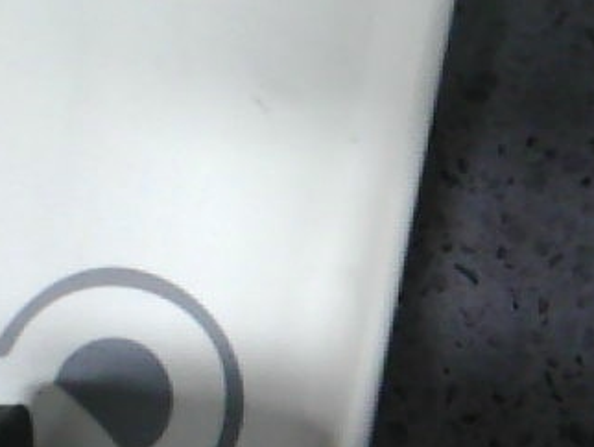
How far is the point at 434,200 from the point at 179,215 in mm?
36

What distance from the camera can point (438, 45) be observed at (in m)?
0.126

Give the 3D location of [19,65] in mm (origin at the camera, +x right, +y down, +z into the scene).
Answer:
(-40, -22, 132)

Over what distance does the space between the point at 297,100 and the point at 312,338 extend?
33mm

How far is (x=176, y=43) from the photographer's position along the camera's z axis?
0.131m

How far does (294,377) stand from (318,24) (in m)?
0.049

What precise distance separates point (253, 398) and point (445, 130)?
4.6cm

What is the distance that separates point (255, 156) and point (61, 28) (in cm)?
3.3

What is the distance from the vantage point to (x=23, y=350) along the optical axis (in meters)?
0.129

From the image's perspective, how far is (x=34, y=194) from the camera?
5.16 inches

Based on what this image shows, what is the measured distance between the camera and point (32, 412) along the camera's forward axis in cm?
12.9

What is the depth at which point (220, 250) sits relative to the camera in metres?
0.128

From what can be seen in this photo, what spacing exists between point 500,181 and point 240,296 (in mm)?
40

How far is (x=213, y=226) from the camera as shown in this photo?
129 mm

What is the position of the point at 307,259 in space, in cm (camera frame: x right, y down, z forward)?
(0.1, 0.5, 12.7)

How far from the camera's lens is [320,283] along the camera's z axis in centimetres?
12.7

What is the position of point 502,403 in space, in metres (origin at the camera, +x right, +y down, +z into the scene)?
(0.029, 0.025, 0.126)

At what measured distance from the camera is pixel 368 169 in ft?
0.415
